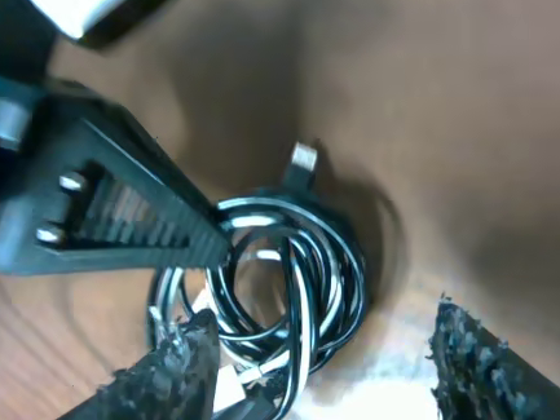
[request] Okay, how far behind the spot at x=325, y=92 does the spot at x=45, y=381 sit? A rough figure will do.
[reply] 74 millimeters
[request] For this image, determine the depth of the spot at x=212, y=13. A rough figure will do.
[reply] 289 millimeters
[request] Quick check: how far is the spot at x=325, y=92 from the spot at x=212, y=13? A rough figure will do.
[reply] 120 millimeters
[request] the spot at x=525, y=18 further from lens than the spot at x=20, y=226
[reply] Yes
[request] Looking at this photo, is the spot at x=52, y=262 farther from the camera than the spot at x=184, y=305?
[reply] No
